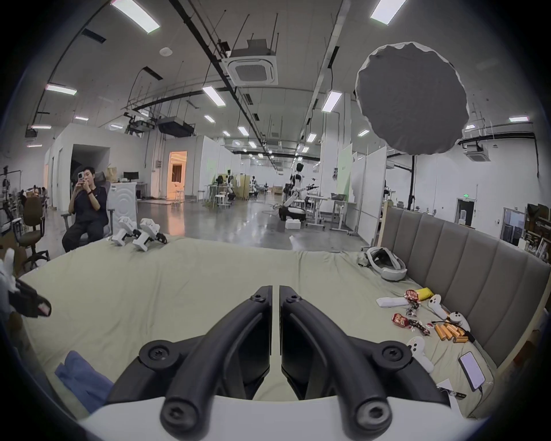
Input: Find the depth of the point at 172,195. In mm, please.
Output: That's 6428mm.
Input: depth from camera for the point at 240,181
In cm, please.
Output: 694.5cm or so.
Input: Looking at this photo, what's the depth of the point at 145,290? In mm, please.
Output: Its depth is about 439mm.
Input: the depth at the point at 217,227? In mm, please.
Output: Depth: 3319mm.
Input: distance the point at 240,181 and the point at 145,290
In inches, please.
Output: About 270.9in.
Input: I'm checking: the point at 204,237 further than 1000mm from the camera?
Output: yep
